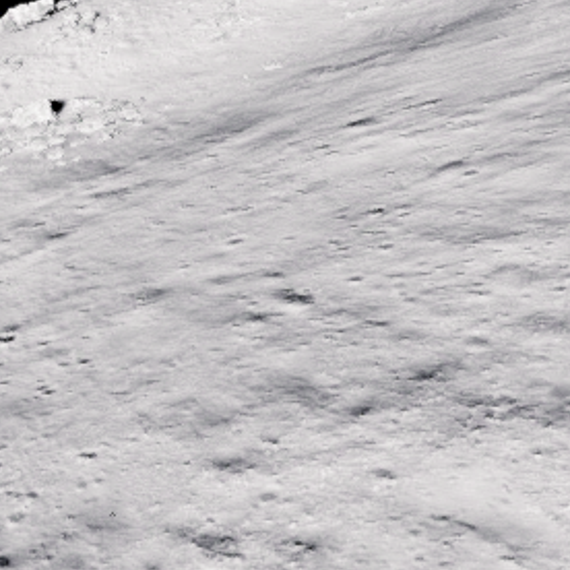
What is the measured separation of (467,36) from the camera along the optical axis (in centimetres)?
2827

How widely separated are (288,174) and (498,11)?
1566 cm

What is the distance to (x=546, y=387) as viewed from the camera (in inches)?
446

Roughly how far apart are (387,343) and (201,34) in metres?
34.1

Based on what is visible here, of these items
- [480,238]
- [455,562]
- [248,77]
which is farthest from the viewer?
[248,77]

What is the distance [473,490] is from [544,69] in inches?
619

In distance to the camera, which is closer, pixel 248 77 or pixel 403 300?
pixel 403 300

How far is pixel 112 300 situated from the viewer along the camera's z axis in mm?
17180

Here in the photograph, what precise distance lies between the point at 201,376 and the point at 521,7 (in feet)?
78.8

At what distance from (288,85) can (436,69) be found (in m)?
8.31

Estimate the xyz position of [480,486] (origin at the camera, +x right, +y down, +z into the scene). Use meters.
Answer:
(2.52, 2.68, 10.08)

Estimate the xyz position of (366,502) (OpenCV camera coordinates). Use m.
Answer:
(1.04, 3.05, 10.22)

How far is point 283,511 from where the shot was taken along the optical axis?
409 inches

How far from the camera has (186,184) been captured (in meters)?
23.3

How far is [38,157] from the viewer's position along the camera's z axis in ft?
103

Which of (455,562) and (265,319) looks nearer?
(455,562)

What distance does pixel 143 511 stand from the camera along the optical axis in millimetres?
10913

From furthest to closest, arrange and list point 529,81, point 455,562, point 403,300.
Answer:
point 529,81
point 403,300
point 455,562

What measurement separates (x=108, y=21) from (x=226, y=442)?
41476 mm

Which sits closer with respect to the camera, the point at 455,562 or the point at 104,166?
the point at 455,562

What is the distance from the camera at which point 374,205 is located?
17516mm

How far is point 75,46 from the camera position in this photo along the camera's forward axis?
1692 inches

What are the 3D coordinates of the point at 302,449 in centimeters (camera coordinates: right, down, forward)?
(17, 261, 1133)
